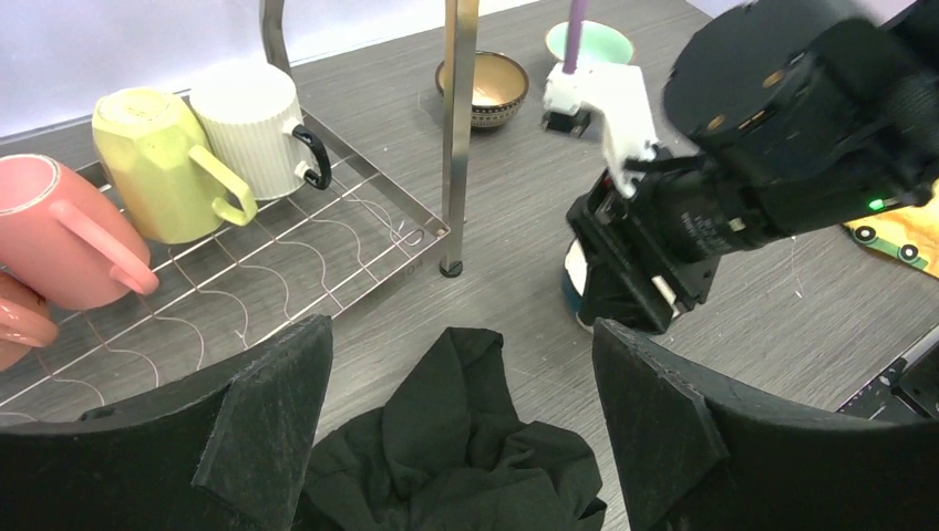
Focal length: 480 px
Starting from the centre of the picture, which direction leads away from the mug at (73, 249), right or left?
Right.

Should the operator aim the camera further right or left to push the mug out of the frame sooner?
Right.

